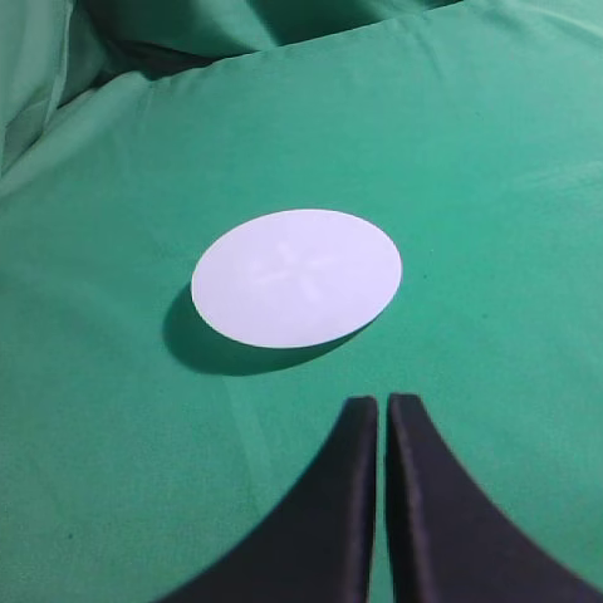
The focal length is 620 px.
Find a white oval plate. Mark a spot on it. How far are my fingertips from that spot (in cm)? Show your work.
Where the fingertips would meet: pixel (385, 443), depth ≈ 12.0 cm
White oval plate: pixel (298, 278), depth ≈ 34.8 cm
Ahead = object depth - fingertip depth = 34.8 - 12.0 = 22.8 cm
Right of the fingertips ≈ -4.5 cm
Down from the fingertips ≈ -3.3 cm
Total distance = sqrt(ahead^2 + right^2 + down^2) = sqrt(22.8^2 + (-4.5)^2 + (-3.3)^2) = 23.5 cm
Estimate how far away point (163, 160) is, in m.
0.509
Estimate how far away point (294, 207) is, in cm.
41.9
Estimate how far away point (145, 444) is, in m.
0.286
